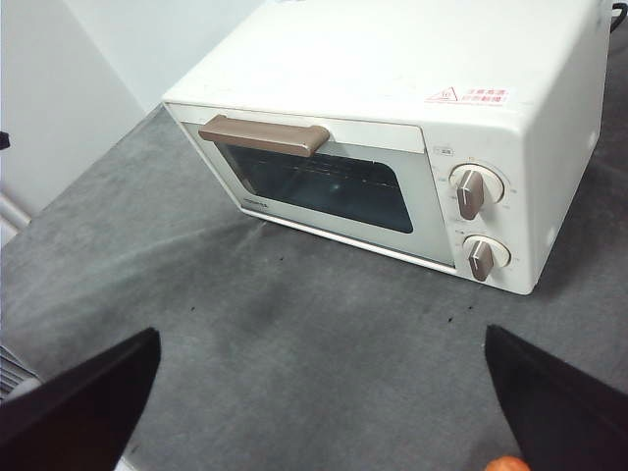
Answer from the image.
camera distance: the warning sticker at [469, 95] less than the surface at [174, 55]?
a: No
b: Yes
b
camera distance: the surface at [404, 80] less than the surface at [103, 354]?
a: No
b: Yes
a
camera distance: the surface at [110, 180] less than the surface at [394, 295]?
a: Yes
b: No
b
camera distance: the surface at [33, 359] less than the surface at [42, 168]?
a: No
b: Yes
b
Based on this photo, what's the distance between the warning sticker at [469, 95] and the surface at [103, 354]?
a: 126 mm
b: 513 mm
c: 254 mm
c
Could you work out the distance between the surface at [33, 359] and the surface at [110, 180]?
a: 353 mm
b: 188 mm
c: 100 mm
a
